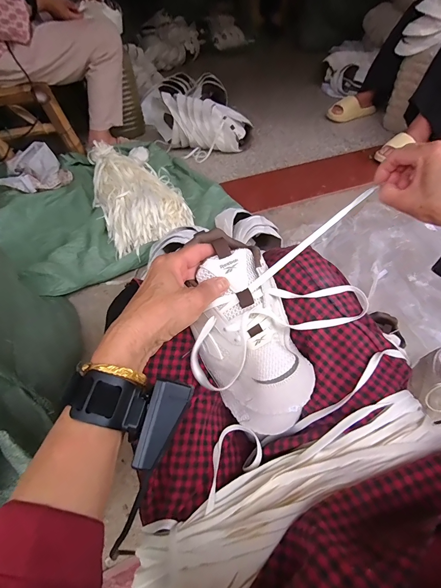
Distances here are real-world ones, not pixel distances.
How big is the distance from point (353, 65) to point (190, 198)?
1187mm

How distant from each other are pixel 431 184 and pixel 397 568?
35.2cm

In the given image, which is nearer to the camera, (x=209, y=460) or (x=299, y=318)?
(x=209, y=460)

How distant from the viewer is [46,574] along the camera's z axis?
175mm

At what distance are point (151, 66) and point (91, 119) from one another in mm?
691

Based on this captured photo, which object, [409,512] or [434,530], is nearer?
[434,530]

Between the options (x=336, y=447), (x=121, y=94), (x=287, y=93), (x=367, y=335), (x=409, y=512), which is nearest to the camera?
(x=409, y=512)

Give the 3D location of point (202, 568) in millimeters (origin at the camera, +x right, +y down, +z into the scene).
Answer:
(-15, 235, 263)

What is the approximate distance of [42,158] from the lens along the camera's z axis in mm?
1111

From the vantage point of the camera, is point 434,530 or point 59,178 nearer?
point 434,530

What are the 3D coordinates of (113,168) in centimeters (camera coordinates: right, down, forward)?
(-36.3, -42.5, 103.9)

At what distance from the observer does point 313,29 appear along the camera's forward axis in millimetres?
1750

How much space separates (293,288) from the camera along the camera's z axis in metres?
0.376

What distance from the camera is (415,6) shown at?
0.981 meters

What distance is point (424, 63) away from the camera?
1069 millimetres

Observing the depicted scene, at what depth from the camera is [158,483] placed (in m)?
0.310

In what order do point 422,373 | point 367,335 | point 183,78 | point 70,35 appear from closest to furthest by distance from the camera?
1. point 367,335
2. point 422,373
3. point 70,35
4. point 183,78

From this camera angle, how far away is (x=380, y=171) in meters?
0.402

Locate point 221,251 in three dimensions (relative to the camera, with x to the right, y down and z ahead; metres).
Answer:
(0.001, -0.046, 0.335)

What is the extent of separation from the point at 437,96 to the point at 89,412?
4.656 feet

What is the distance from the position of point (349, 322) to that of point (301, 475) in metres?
0.169

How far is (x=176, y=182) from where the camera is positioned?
1118 mm

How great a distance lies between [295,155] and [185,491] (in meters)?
1.218
